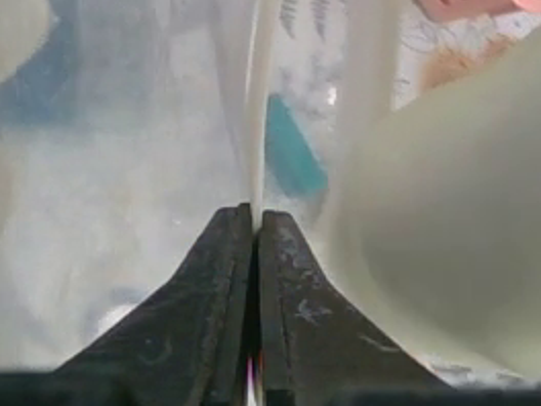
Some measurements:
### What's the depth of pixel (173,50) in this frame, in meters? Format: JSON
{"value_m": 0.417}

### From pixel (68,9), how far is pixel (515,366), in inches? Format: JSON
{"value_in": 12.6}

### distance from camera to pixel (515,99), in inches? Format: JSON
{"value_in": 4.5}

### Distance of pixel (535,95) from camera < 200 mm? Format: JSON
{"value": true}

